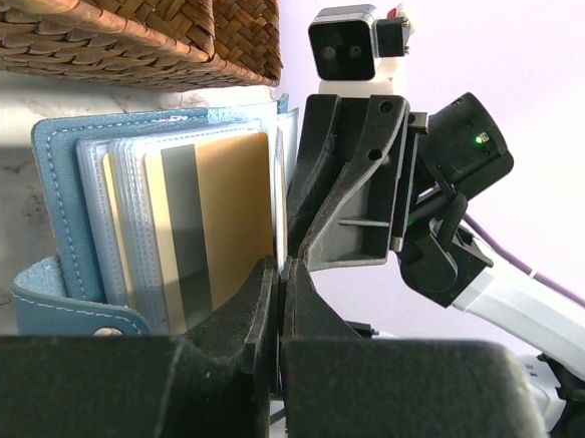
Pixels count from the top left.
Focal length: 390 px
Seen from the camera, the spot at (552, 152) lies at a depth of 0.647 m.
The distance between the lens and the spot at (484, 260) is 0.329 m.
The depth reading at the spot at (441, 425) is 0.029 m.
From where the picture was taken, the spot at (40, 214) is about 0.168 m away.
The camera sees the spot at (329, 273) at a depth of 0.745 m.
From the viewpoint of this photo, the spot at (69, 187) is 0.117 m away.
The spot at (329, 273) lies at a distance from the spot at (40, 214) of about 0.612 m.
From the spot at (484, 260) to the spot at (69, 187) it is 0.316 m.
